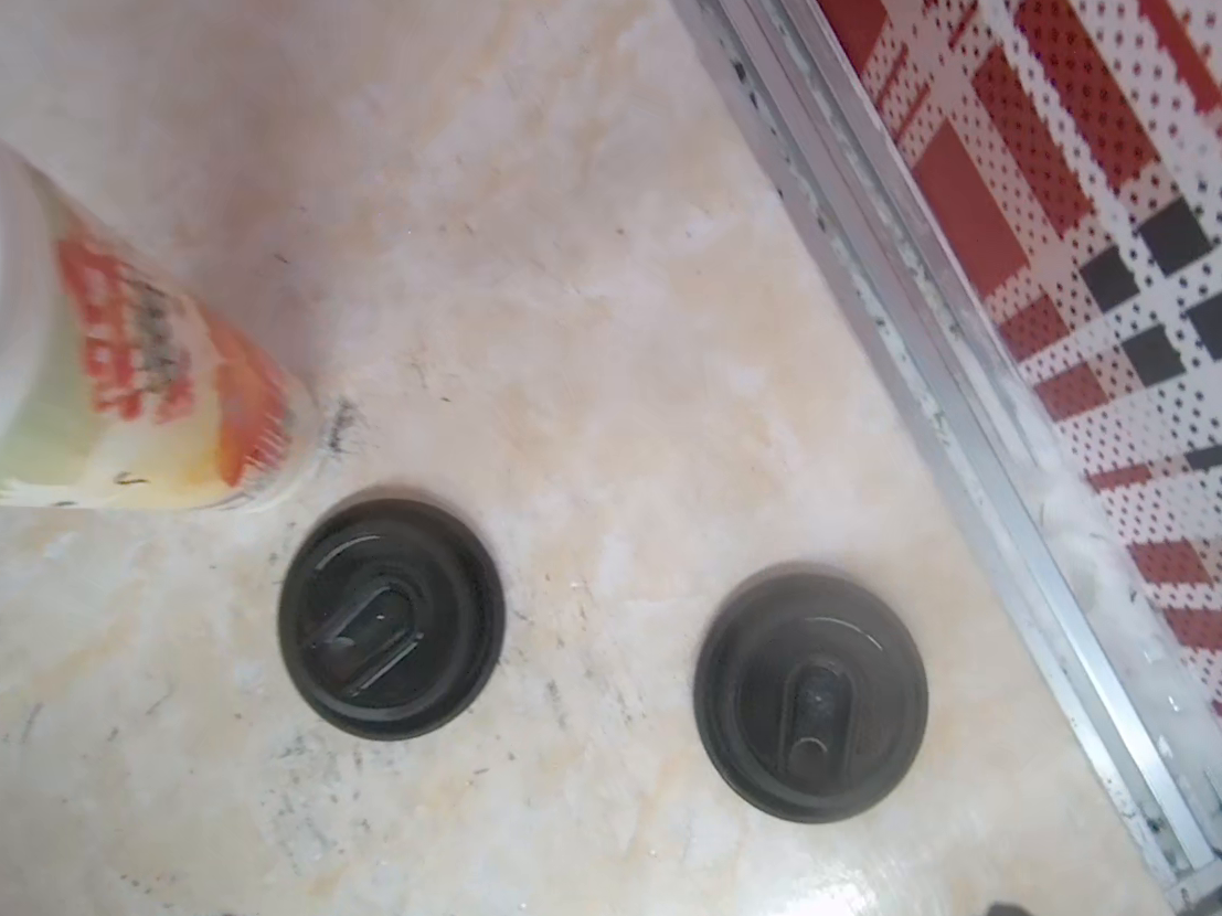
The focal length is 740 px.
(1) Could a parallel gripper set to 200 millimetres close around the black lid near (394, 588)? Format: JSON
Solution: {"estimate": true}
